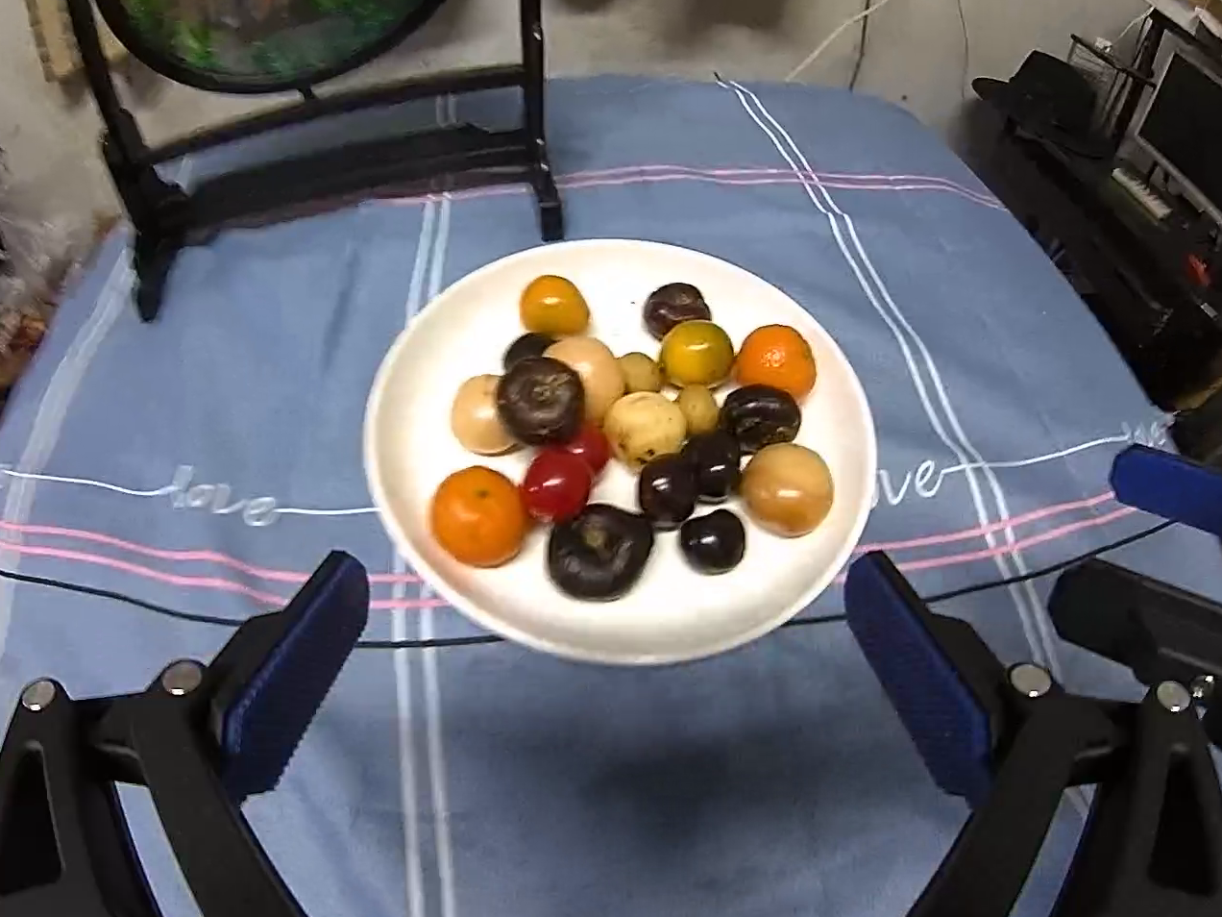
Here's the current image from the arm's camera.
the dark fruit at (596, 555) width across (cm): 4
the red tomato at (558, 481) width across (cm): 3
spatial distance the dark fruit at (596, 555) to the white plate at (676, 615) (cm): 5
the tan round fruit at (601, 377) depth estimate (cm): 29
